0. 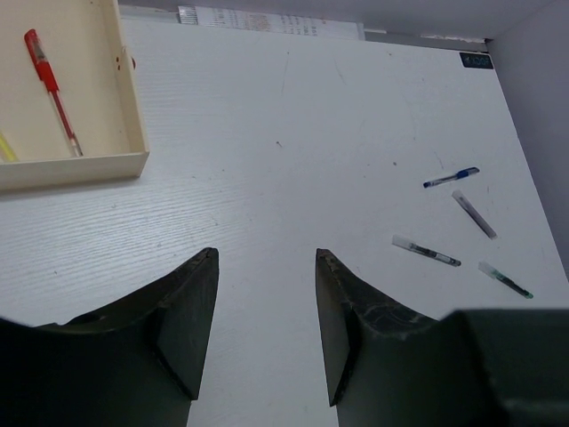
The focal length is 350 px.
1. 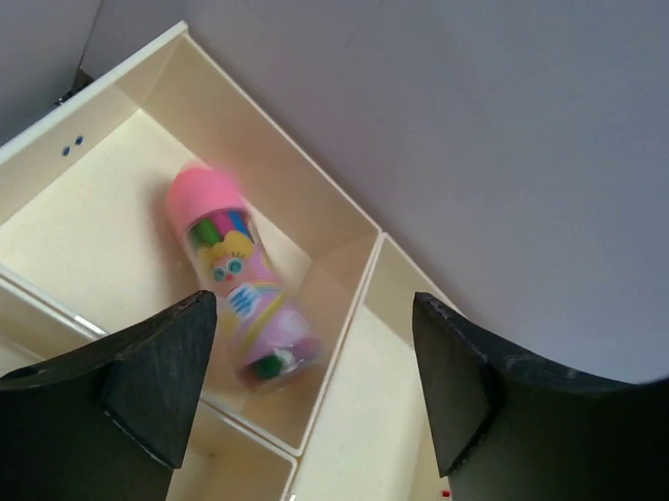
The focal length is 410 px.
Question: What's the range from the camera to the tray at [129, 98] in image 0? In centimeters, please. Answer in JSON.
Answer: {"value_cm": 34.0}

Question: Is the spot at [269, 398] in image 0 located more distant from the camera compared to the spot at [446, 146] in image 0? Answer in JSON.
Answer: {"value": false}

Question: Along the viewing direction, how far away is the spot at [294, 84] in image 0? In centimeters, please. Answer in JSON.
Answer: {"value_cm": 49.5}

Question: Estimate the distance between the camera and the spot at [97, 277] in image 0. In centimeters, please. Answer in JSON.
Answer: {"value_cm": 33.8}

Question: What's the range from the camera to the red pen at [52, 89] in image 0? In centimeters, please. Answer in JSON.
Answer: {"value_cm": 34.6}

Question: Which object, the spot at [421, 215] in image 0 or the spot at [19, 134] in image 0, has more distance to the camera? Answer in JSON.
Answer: {"value": "spot at [421, 215] in image 0"}

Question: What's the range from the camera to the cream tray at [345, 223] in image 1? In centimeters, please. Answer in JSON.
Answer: {"value_cm": 27.9}

